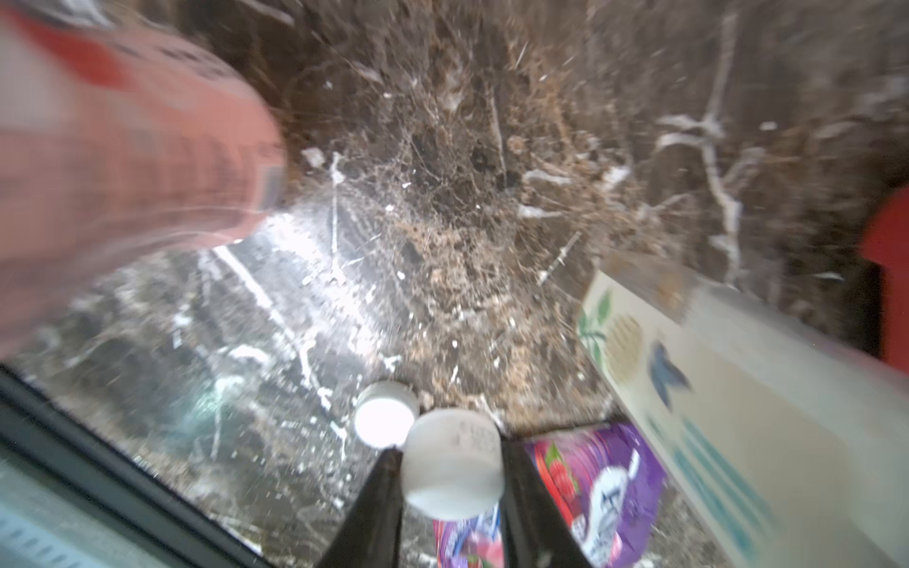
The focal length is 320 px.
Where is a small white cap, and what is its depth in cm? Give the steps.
Location: (386, 412)
Edge pixels: (367, 445), (400, 383)
Size in the image = sqrt((400 - 367)**2 + (445 - 383)**2) = 70 px
Physical size ~ 4.3 cm
Distance from the camera = focal length * physical size / size in the image = 320 * 4.3 / 70 = 19.7 cm
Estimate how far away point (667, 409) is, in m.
0.111
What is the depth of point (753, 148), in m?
0.161
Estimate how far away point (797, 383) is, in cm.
8.2
